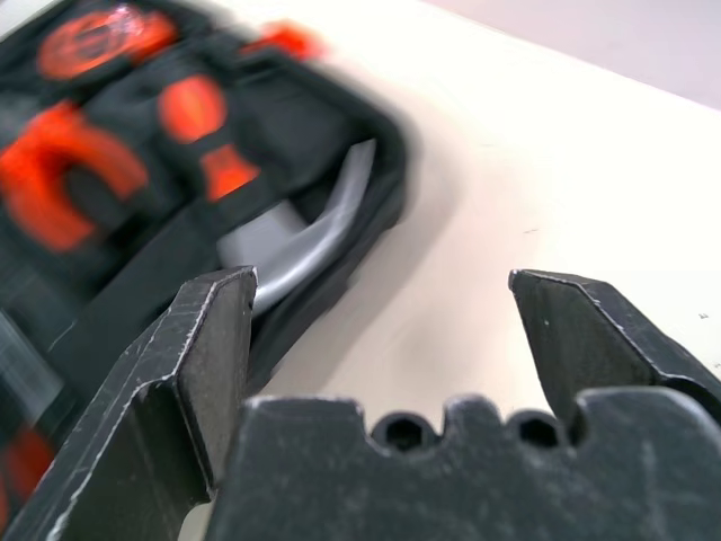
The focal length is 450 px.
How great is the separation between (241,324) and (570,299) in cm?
6.1

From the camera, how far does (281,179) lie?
0.178 metres

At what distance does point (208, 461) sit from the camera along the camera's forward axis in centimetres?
6.5

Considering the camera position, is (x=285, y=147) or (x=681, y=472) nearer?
(x=681, y=472)

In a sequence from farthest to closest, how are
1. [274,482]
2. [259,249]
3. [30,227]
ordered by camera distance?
[30,227] → [259,249] → [274,482]

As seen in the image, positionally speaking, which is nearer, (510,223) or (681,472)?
(681,472)

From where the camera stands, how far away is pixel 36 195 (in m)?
0.197

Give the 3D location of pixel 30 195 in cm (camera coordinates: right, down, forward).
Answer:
(-14.6, -3.4, 19.7)

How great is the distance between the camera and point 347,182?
0.561 ft

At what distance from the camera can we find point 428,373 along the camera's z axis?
16.1 centimetres

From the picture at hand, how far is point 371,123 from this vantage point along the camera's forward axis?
7.15 inches

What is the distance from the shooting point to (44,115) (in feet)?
0.707

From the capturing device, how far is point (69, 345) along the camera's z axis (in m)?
0.174

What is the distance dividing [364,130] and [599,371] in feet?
0.456

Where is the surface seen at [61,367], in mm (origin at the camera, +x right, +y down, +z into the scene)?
(-115, 38, 172)

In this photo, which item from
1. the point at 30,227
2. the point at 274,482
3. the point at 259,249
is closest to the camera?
the point at 274,482

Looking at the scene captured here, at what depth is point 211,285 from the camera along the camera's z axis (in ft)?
0.251

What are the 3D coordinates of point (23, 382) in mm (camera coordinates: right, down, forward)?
(-131, 44, 172)

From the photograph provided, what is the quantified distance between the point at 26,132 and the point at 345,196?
0.164 meters

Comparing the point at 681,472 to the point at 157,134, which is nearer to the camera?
the point at 681,472

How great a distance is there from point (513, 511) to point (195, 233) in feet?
0.546

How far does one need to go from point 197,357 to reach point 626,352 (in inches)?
2.40
